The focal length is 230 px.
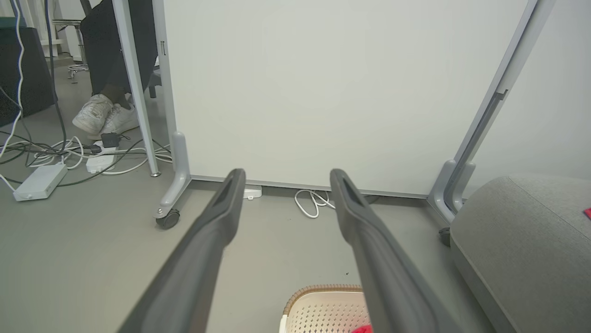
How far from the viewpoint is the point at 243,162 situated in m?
0.786

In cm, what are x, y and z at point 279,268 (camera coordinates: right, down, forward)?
(-4.3, 30.1, 61.7)

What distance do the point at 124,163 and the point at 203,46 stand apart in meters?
0.679

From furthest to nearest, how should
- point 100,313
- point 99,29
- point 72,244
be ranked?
point 99,29
point 72,244
point 100,313

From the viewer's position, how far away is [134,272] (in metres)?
0.555

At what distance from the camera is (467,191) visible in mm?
867

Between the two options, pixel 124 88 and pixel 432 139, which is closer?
pixel 432 139

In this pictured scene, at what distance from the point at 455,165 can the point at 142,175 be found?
1.198 m

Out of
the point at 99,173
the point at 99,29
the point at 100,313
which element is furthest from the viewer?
the point at 99,29

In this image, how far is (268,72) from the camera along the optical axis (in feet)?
2.109

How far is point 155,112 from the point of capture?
1477 mm

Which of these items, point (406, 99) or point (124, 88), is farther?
point (124, 88)

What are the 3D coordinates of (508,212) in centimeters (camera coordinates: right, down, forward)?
(47.2, 11.9, 48.1)

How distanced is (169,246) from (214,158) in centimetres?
29.9

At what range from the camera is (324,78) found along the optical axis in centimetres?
65.3

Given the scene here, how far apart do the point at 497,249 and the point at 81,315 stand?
0.923 metres

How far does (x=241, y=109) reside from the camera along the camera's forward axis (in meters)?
0.695

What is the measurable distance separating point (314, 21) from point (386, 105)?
1.049 feet

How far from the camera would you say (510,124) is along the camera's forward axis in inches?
28.62

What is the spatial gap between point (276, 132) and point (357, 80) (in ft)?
0.953

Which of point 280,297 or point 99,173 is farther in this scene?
point 99,173

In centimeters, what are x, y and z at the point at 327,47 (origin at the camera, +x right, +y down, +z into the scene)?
(8.9, -30.4, 61.4)

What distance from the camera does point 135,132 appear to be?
121.1 centimetres
